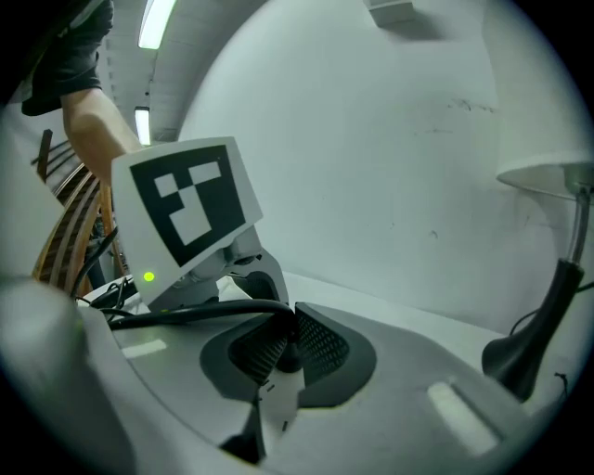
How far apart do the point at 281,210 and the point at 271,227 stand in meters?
0.060

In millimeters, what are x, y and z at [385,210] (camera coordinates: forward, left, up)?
(184, -131, 38)

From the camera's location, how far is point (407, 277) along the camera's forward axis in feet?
0.573

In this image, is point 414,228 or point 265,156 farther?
point 265,156

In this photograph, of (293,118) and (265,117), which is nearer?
(293,118)

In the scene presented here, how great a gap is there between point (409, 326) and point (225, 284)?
1.076 ft

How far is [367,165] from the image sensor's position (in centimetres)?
18.8

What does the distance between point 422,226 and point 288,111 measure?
345mm

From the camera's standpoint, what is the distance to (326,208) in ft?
0.817

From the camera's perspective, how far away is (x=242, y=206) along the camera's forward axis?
0.283ft

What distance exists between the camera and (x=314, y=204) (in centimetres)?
26.4

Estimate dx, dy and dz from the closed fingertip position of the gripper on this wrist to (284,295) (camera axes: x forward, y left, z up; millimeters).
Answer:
(42, 6, -13)

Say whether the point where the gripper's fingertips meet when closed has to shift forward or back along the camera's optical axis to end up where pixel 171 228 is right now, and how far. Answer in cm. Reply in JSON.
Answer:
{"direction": "back", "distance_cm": 5.5}

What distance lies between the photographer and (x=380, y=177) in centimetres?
17.9

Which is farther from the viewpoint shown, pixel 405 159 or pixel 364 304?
pixel 364 304

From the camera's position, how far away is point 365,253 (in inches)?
8.49

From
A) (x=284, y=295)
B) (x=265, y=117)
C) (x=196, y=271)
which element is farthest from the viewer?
(x=265, y=117)

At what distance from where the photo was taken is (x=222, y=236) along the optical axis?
77mm

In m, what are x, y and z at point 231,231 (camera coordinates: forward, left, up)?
(0.082, 0.039, 0.003)

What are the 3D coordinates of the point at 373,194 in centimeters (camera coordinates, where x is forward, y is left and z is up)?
(19.1, -11.7, 6.3)

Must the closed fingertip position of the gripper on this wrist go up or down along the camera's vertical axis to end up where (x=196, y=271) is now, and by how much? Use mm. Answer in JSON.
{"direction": "up", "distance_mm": 32}

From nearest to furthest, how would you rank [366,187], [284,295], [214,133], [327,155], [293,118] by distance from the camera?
[284,295] → [366,187] → [327,155] → [293,118] → [214,133]

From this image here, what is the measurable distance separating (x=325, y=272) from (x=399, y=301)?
0.473 feet

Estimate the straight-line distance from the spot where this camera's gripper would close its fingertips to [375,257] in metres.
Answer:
0.167

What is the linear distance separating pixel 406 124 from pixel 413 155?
4.7 cm

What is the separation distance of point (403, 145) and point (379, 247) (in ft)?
0.506

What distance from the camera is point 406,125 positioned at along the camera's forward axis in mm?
134
